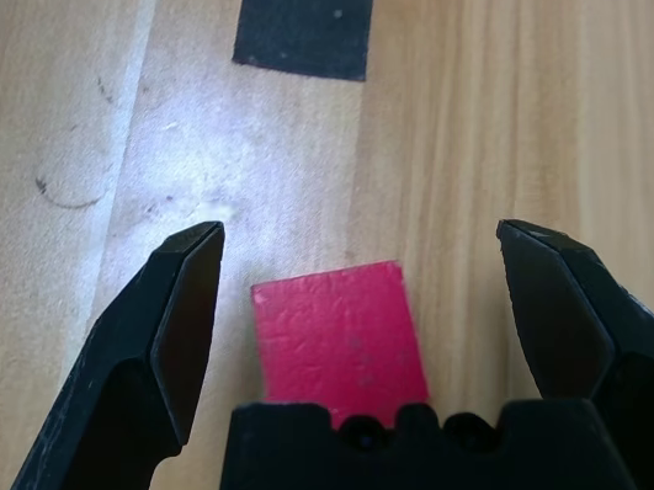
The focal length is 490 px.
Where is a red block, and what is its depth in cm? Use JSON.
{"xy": [340, 339], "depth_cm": 11.5}
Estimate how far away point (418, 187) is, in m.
0.166
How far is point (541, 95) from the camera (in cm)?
17.7
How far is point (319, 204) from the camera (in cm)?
16.3
